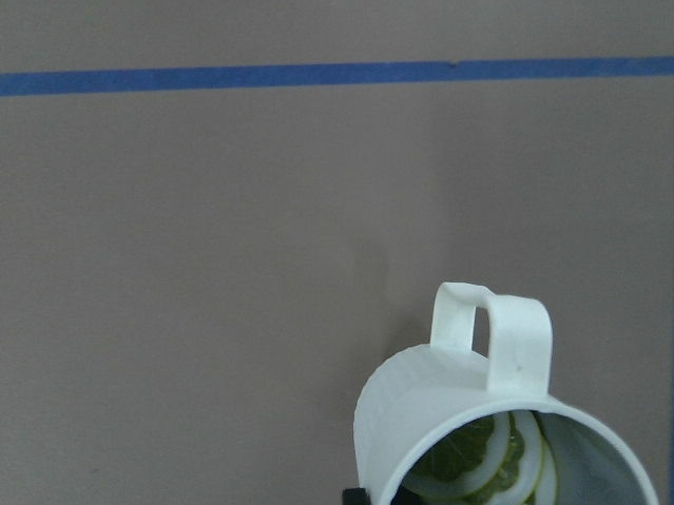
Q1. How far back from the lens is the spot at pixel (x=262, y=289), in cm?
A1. 24.2

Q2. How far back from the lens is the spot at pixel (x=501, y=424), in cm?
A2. 18.6

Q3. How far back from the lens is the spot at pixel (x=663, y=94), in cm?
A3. 26.5

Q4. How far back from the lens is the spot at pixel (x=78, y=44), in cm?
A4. 22.3

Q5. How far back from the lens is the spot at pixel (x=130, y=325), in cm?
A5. 23.4

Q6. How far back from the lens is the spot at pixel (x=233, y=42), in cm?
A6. 23.2

